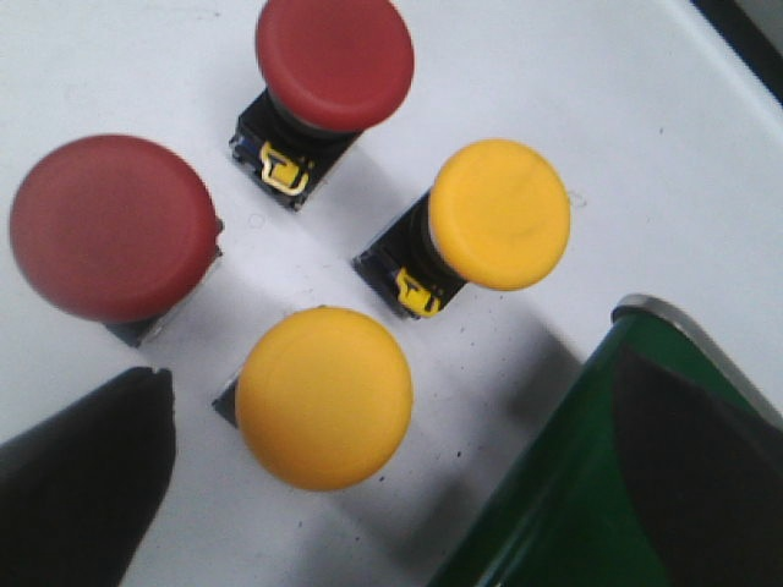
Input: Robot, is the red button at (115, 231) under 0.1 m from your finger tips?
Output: Yep
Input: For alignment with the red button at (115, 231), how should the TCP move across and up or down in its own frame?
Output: Left 0.055 m, up 0.036 m
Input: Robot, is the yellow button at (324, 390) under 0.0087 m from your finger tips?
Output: Nope
